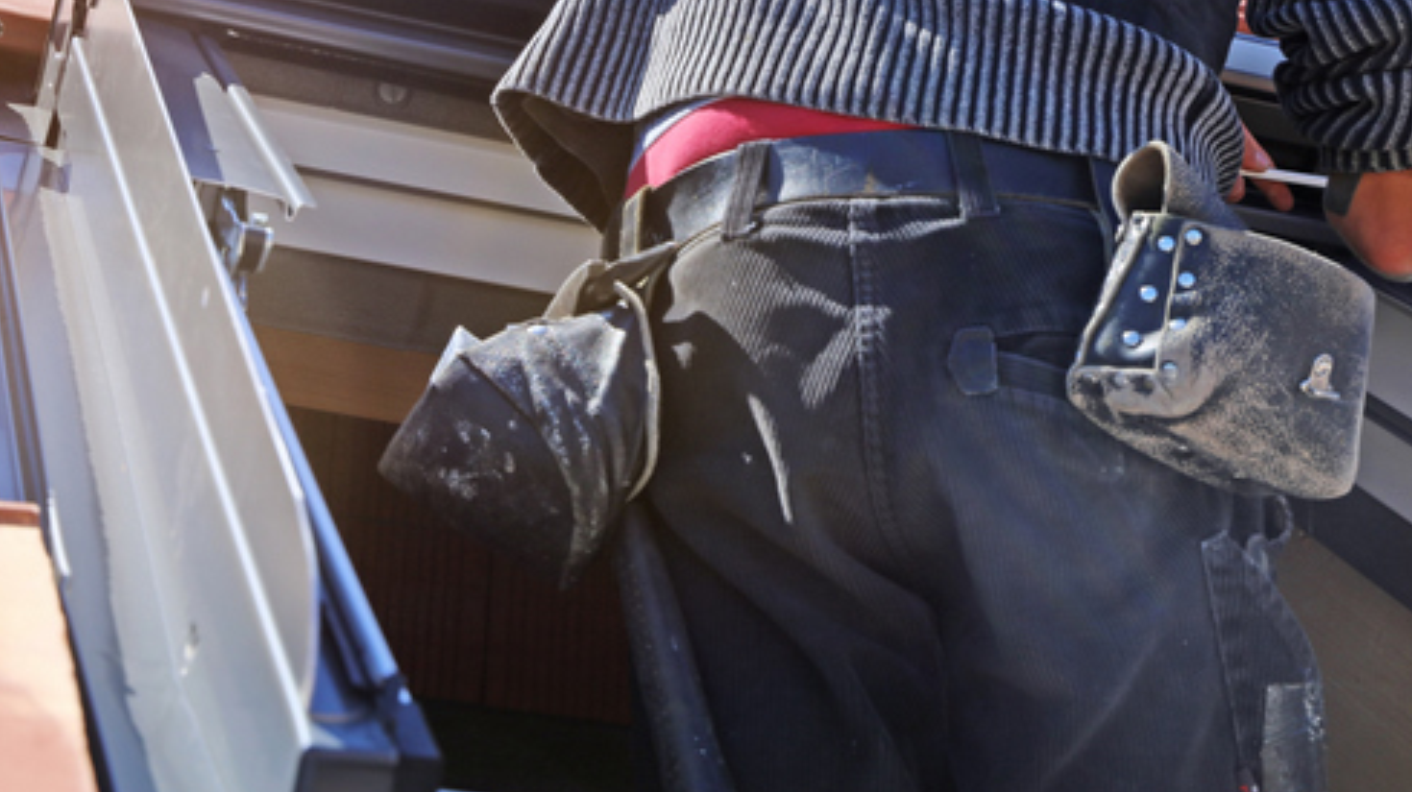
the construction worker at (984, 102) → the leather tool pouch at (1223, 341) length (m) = 0.2
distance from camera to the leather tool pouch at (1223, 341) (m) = 1.5
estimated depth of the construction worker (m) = 1.5
